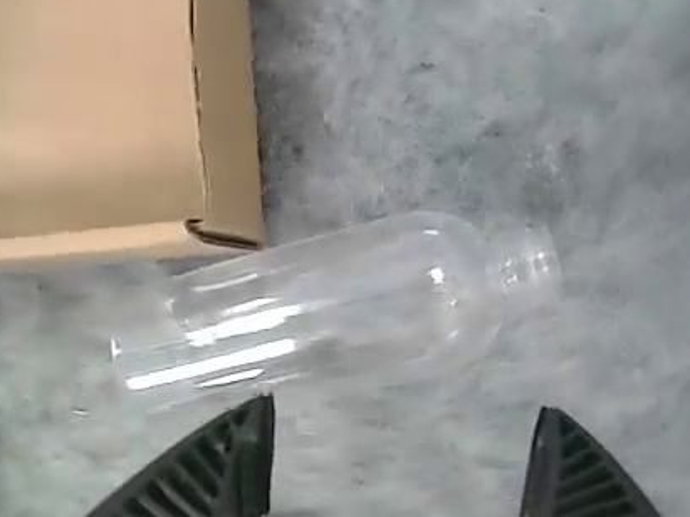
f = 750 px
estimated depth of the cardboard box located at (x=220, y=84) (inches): 8.1
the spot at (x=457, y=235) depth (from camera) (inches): 8.6
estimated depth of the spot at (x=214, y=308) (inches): 9.0
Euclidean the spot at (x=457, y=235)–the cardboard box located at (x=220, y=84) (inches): 3.1
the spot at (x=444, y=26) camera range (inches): 8.9
